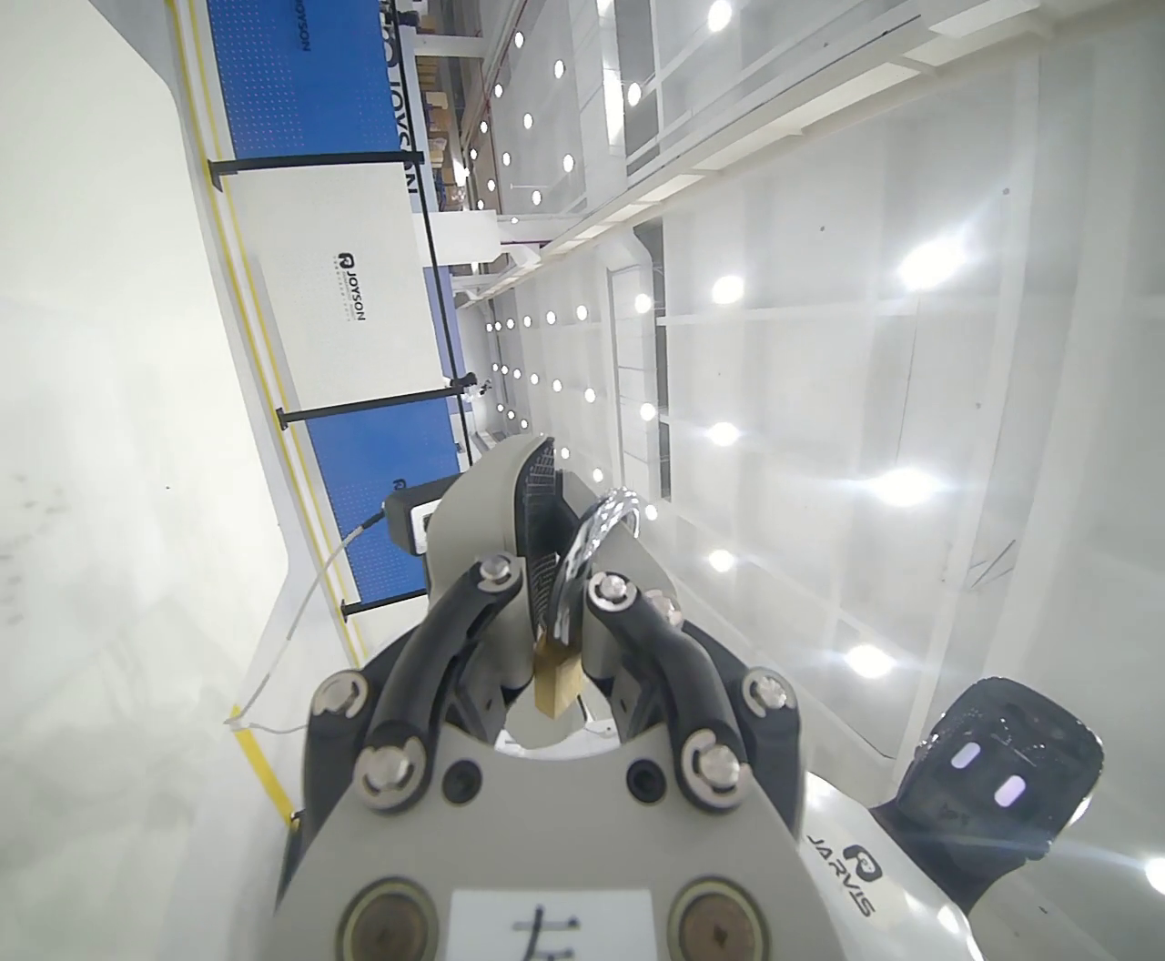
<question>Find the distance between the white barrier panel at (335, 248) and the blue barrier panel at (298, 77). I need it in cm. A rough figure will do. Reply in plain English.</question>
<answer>roughly 73 cm</answer>
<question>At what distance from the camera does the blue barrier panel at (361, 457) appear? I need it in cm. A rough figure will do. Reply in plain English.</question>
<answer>235 cm.</answer>
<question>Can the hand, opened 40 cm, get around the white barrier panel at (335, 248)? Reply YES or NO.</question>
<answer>NO</answer>
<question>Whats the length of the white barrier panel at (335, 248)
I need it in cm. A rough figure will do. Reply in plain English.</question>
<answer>I'd say 108 cm.</answer>
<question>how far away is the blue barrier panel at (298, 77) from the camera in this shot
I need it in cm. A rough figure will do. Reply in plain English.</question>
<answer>It's roughly 179 cm from the lens.</answer>
